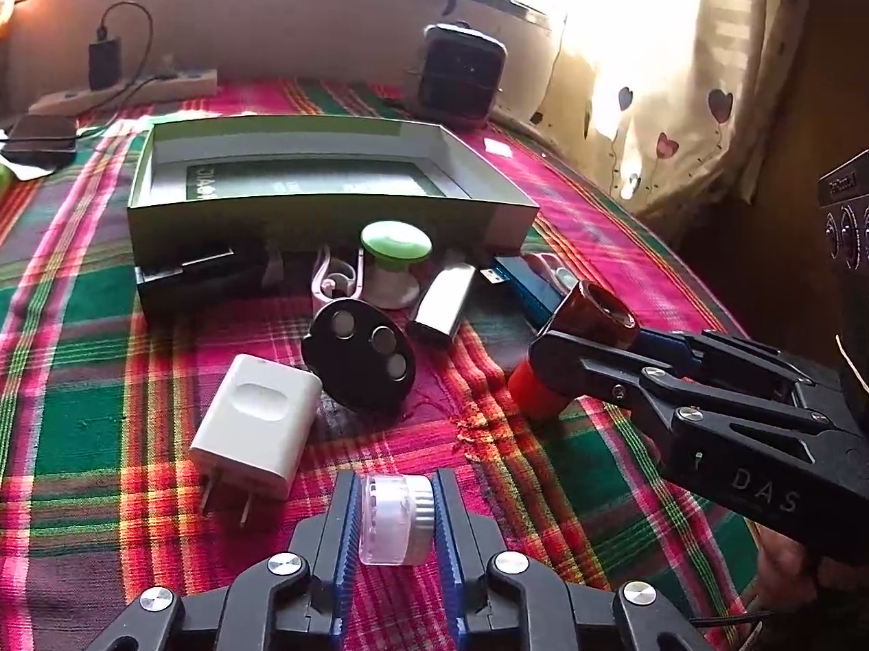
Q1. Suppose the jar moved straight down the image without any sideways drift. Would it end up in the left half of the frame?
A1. No

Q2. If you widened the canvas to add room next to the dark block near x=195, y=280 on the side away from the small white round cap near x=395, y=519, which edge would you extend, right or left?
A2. Left

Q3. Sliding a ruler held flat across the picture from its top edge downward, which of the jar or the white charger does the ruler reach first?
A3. The jar

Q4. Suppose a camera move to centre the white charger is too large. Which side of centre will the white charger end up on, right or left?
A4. Right

